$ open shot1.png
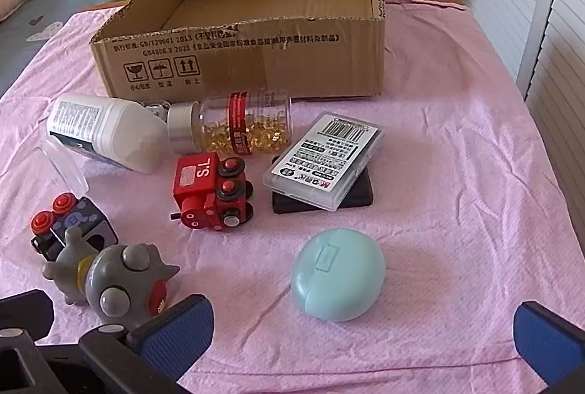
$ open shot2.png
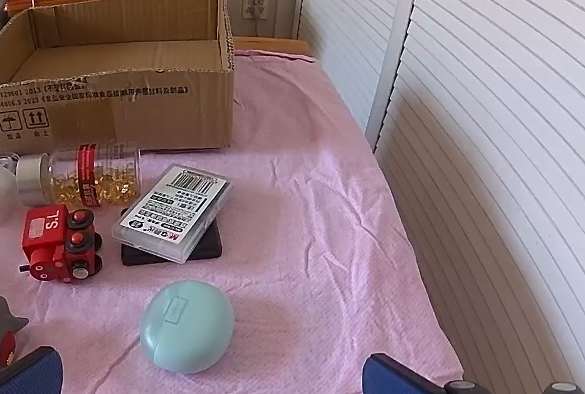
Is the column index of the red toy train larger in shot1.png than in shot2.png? yes
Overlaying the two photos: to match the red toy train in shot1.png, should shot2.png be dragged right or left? right
